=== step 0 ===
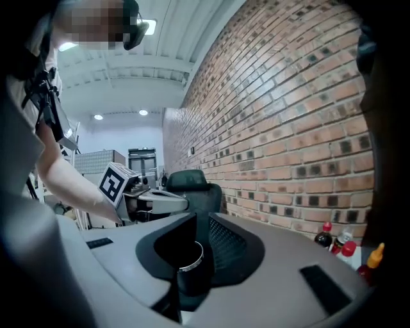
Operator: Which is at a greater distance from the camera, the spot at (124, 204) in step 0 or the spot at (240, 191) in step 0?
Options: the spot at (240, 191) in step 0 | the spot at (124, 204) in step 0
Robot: the spot at (240, 191) in step 0
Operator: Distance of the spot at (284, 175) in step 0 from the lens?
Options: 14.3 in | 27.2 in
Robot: 14.3 in
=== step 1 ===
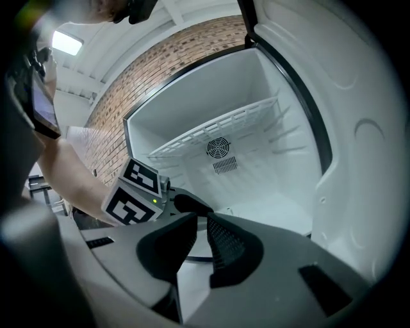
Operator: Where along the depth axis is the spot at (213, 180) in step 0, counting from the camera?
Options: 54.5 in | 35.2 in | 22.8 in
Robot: 35.2 in
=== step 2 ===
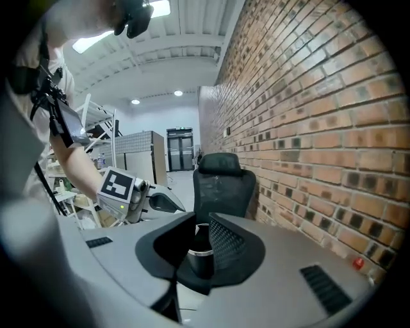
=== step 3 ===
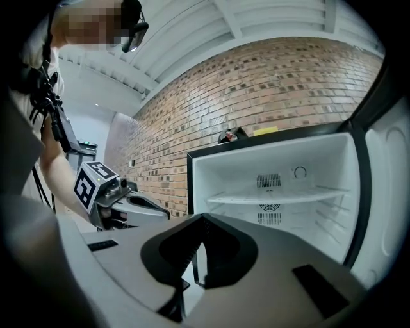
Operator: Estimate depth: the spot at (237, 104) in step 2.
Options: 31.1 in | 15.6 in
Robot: 31.1 in
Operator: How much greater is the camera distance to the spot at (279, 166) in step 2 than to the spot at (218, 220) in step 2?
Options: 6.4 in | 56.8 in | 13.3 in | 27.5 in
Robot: 13.3 in
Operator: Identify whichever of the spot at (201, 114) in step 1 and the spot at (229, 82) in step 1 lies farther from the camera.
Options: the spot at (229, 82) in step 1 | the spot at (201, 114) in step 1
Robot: the spot at (201, 114) in step 1
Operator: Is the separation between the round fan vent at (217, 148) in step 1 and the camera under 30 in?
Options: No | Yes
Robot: Yes
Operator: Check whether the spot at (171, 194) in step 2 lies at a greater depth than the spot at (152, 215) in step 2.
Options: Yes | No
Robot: Yes
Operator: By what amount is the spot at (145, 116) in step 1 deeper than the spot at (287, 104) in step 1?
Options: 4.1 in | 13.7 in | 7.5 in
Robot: 4.1 in
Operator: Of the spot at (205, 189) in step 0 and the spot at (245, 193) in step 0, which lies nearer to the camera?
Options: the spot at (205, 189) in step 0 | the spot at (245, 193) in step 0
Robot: the spot at (245, 193) in step 0
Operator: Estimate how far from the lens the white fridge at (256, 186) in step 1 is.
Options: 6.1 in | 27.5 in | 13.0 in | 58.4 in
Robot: 13.0 in
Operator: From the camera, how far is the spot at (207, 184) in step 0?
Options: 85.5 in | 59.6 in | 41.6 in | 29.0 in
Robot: 29.0 in
